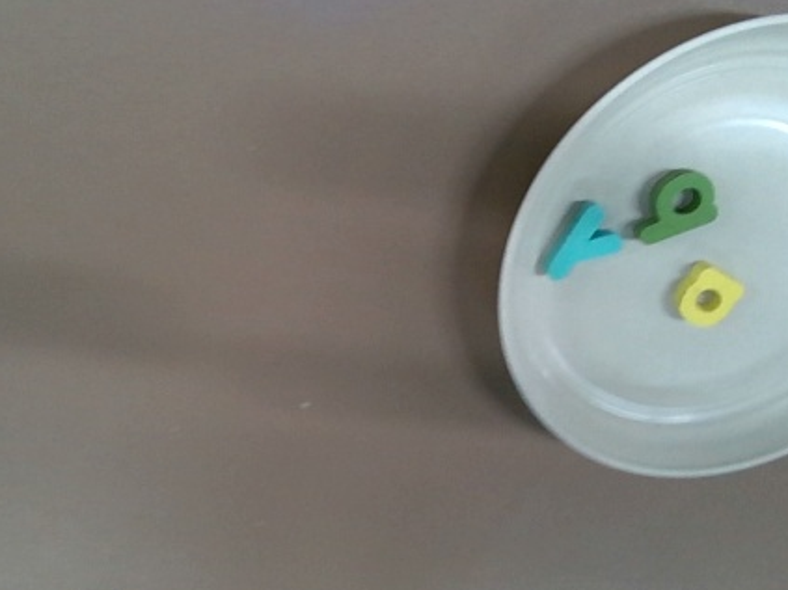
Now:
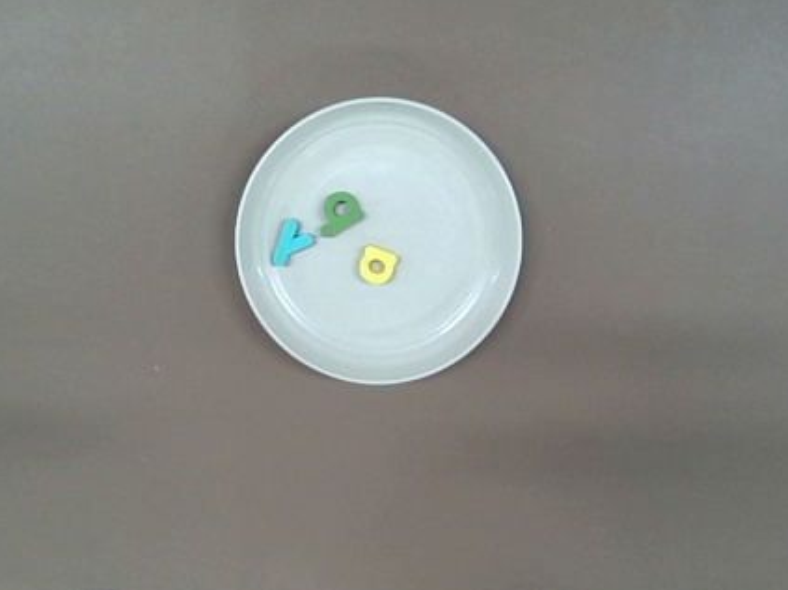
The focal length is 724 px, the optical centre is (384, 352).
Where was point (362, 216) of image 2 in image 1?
[711, 216]
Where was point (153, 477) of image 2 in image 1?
[272, 555]
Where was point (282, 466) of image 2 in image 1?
[466, 552]
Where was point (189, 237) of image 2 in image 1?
[403, 211]
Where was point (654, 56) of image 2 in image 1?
out of view
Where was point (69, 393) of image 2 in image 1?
[156, 434]
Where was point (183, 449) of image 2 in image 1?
[325, 522]
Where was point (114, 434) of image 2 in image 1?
[220, 496]
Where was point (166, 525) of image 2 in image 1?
out of view
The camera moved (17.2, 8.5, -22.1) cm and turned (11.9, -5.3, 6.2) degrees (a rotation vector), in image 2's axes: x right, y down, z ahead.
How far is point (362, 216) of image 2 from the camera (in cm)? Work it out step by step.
Same point in image 1: (711, 216)
Lens distortion: small
With the camera's turn undone = (711, 216) rotated by (-11.9, 5.3, -6.2) degrees = (778, 326)
Shift in x = 778 − 362 = 416 px
Pixels from centre = 778 − 384 = 394 px
Depth = (focal length × move right − pixels from centre × move ahead) / shift = (724 × 17.2 − 394 × (-22.1)) / 416 = (12452.8 − (-8707.4)) / 416 = 21160.2 / 416 = 50.9 cm
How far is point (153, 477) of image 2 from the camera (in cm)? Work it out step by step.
Same point in image 1: (272, 555)
Lens distortion: small
With the camera's turn undone = (272, 555) rotated by (-11.9, 5.3, -6.2) degrees = (366, 735)
Shift in y = 735 − 477 = 258 px
Pixels from centre = 735 − 352 = 383 px
Depth = (focal length × move down − pixels from centre × move ahead) / shift = (724 × 8.5 − 383 × (-22.1)) / 258 = (6154 − (-8464.3)) / 258 = 14618.3 / 258 = 56.7 cm
